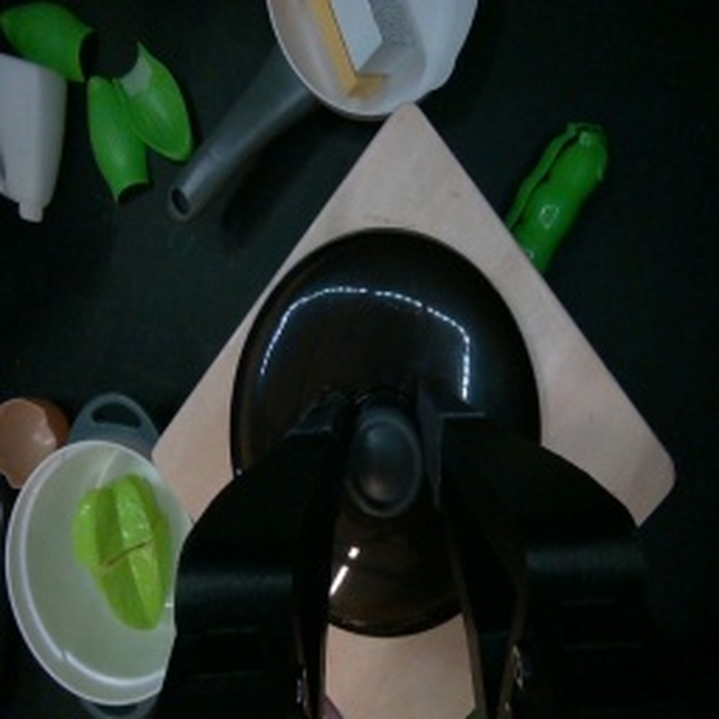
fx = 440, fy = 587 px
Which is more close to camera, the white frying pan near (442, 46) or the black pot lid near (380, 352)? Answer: The black pot lid.
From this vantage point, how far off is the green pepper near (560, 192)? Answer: 24.0 cm.
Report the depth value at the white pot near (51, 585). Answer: 26.4 cm.
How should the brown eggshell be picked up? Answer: Gently, with a very light grip.
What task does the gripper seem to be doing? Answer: It seems to be picking up or putting down a dark lid by its knob.
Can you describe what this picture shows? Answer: A black gripper is over a dark round lid on a light wooden board, with green vegetable-like items, a white pan, a white pot and a piece of eggshell around it on a dark surface.
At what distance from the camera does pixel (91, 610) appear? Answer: 27.8 cm.
